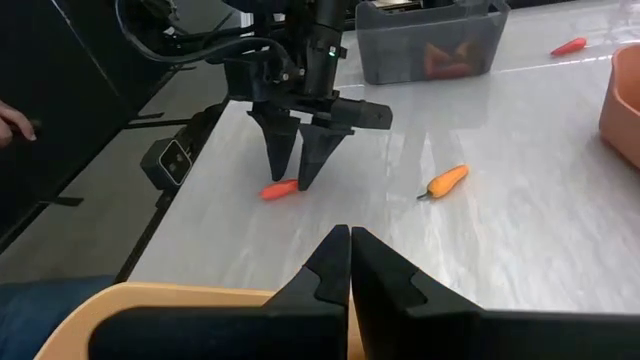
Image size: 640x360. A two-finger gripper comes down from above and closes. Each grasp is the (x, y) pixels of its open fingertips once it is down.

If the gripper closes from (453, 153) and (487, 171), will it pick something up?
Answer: No

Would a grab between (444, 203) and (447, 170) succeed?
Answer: No

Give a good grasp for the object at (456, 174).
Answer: [[433, 173], [465, 192]]

